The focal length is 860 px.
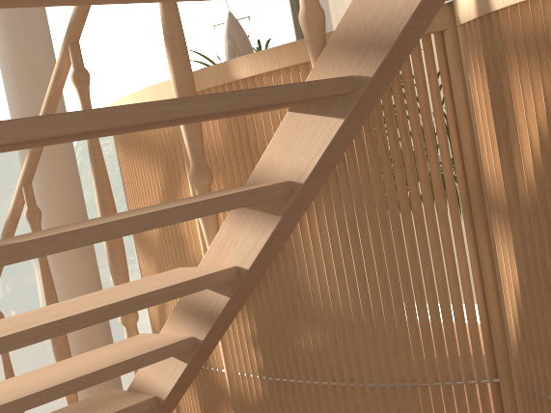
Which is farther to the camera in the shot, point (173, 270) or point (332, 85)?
point (173, 270)

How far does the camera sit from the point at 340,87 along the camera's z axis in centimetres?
151

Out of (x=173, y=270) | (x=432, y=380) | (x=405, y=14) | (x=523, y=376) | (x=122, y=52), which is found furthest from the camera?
(x=122, y=52)

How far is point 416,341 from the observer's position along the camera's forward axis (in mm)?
1859

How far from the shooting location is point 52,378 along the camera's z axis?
1.85 meters

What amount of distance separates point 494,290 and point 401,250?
21 cm

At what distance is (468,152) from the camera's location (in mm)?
1759

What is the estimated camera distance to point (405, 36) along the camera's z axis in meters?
1.47

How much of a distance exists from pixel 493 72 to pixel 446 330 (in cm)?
55

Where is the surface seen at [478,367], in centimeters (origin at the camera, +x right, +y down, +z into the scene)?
(43, 34, 182)

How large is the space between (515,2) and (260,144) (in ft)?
2.26

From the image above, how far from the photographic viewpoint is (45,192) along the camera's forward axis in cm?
302

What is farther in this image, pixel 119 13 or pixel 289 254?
pixel 119 13

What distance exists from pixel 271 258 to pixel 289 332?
0.85 ft

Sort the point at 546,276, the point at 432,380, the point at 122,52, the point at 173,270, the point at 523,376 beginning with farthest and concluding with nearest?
1. the point at 122,52
2. the point at 173,270
3. the point at 432,380
4. the point at 523,376
5. the point at 546,276

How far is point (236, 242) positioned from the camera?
1.86 meters

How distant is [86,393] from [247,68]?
5.29 feet

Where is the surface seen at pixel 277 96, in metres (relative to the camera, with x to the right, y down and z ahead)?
(0.00, -0.18, 1.41)

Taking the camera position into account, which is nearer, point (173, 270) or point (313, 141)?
point (313, 141)

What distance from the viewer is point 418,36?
1499mm

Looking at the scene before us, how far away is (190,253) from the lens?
7.52 feet

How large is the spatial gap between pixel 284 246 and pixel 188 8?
4.06 m

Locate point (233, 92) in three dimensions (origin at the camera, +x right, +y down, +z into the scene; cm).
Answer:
(-7, -18, 134)
